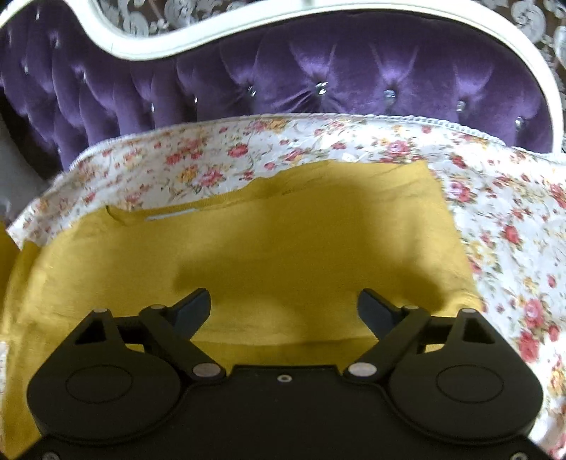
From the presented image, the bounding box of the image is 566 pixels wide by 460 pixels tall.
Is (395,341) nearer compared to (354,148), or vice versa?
(395,341)

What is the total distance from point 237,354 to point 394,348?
4.31 inches

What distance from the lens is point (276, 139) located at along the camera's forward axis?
303 mm

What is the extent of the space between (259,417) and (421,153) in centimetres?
28.3

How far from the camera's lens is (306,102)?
31.9 centimetres

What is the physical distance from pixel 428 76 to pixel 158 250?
0.351m

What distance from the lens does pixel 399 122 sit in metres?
0.274

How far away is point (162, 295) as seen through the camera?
0.565 ft

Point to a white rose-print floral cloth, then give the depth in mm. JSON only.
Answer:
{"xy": [495, 219], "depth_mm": 188}

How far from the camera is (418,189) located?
0.199m

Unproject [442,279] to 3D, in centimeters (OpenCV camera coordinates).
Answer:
(9.8, 2.9, 14.5)

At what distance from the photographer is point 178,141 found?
339mm

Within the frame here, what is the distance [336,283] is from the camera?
0.165 metres

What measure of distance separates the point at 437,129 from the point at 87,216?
0.435 m

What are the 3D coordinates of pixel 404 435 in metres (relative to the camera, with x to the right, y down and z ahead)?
(0.022, 0.038, 0.035)

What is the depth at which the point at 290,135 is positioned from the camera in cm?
30.3

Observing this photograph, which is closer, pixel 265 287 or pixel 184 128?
pixel 265 287

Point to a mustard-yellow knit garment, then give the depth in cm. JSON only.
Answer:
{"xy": [283, 247], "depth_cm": 19.0}

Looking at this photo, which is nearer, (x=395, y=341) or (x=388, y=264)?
(x=395, y=341)
